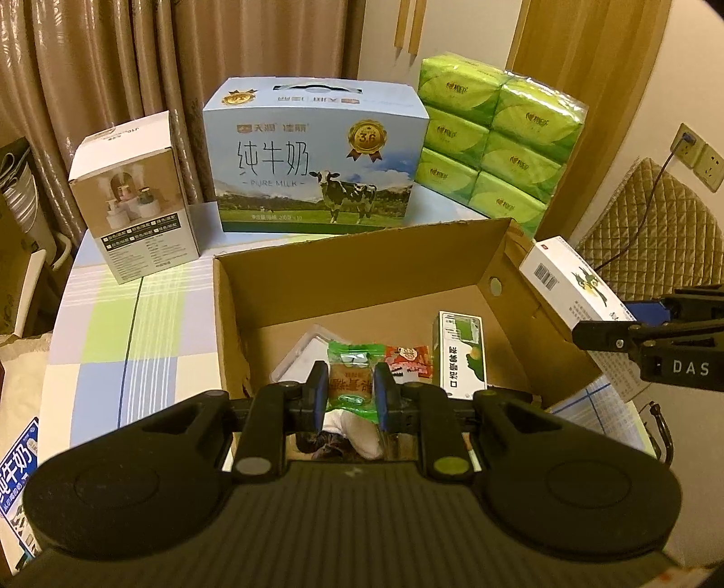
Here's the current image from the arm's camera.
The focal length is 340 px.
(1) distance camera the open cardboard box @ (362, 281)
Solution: 375 mm
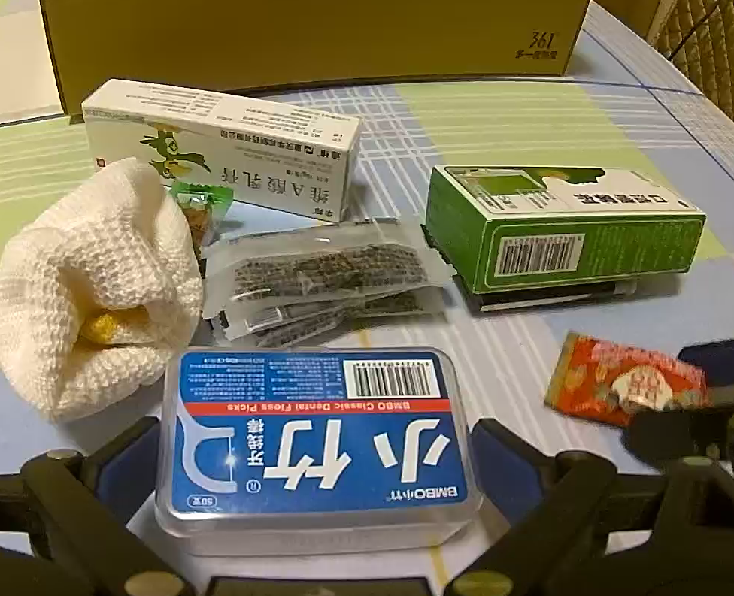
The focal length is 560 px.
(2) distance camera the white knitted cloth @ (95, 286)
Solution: 145 mm
